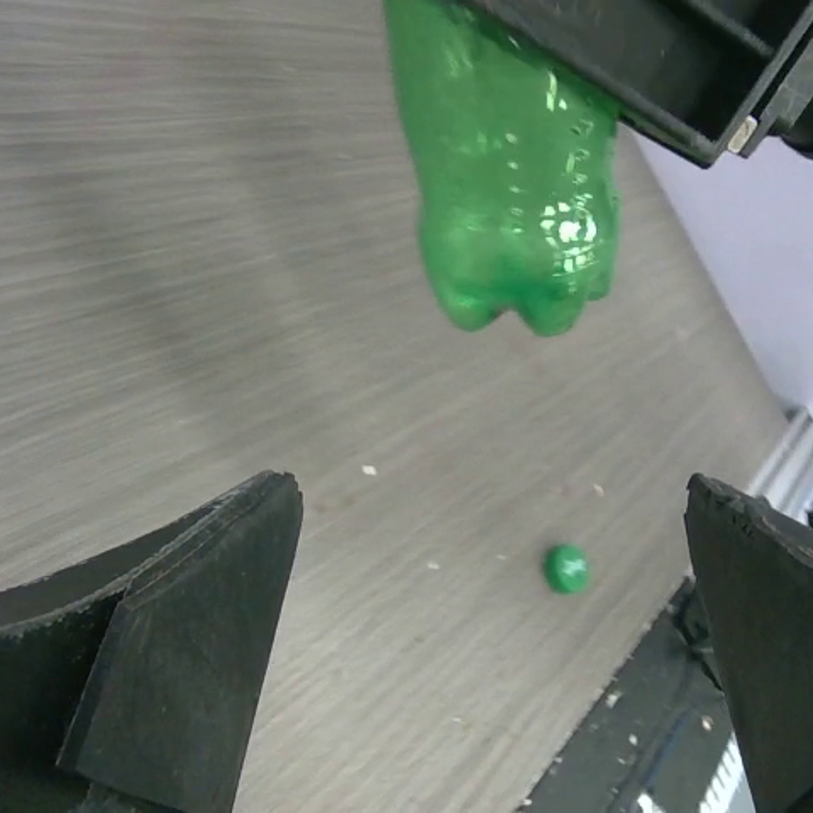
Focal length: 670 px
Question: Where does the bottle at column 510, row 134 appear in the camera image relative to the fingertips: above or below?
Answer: Above

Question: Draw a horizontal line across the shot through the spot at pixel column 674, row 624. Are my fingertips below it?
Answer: No

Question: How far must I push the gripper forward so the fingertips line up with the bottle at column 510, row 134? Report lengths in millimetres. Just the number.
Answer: 82

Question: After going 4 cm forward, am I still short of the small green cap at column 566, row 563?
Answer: Yes

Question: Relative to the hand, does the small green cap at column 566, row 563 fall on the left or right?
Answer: right

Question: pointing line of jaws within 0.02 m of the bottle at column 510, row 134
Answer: No

